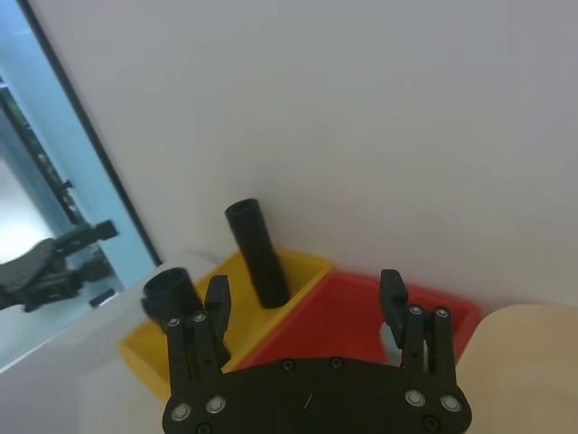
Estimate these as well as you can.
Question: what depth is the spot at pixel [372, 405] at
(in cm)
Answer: 10.1 centimeters.

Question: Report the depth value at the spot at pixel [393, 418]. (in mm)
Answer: 97 millimeters.

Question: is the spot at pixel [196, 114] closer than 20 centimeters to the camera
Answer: No.

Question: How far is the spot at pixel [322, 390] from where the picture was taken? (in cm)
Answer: 10.6 centimeters.

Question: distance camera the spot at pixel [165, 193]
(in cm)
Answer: 69.9 centimeters.

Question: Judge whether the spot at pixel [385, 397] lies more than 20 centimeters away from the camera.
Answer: No.

